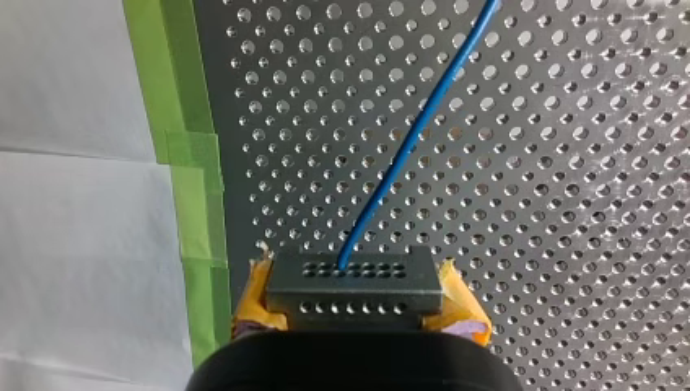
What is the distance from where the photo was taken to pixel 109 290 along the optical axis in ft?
1.47

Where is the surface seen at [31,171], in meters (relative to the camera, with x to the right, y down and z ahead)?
(-0.258, -0.031, 0.403)

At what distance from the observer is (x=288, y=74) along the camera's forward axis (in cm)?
33.5

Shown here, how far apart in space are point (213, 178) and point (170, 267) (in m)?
0.10

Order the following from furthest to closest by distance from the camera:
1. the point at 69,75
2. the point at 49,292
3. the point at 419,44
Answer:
the point at 49,292, the point at 69,75, the point at 419,44

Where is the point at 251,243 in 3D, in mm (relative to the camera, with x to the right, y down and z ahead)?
(-77, 28, 395)

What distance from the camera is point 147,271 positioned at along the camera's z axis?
42.8 cm

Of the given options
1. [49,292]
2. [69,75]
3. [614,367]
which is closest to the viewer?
[69,75]

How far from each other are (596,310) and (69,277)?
452mm

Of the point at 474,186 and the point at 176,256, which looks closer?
the point at 474,186

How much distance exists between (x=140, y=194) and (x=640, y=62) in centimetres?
36.6

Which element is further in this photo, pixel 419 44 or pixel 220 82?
pixel 220 82

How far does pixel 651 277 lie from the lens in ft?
1.17

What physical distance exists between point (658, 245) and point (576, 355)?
11.0 centimetres

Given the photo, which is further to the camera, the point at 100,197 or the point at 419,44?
the point at 100,197

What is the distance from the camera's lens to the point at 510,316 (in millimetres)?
388

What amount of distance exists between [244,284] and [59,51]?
223 millimetres

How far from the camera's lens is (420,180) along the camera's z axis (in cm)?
35.2

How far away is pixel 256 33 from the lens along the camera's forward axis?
32.8 centimetres

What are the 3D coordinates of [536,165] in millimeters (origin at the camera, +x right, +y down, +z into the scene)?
(129, -30, 336)

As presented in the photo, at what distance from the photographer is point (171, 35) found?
33.6 cm

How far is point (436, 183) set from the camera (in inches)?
13.84

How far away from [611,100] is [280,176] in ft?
0.75
